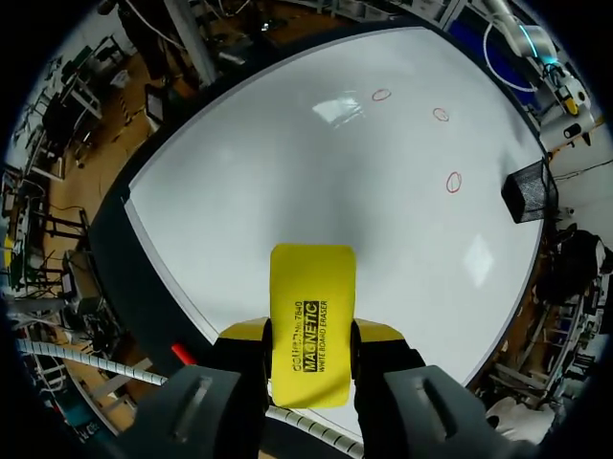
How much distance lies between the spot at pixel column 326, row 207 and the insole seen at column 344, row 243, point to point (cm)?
Not in this picture

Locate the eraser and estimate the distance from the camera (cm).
column 311, row 320, 9.3cm

